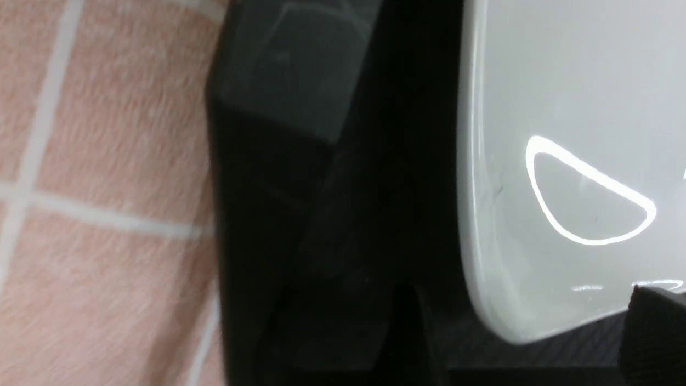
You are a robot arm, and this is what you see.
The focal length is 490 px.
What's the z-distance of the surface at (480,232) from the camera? 5.7 in
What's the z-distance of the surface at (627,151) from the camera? 6.9 in
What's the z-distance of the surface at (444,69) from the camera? 5.1 in
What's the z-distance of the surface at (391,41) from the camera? 4.7 in
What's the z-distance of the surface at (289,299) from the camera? 4.7 in
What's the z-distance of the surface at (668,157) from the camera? 7.3 in
